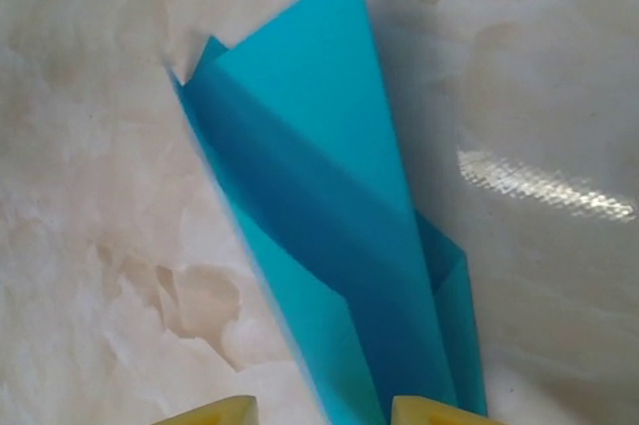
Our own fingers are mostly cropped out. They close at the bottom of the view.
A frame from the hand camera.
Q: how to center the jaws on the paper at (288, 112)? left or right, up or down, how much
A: 0.9 cm left; 4.0 cm up
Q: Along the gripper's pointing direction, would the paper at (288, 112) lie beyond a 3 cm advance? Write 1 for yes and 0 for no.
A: 1
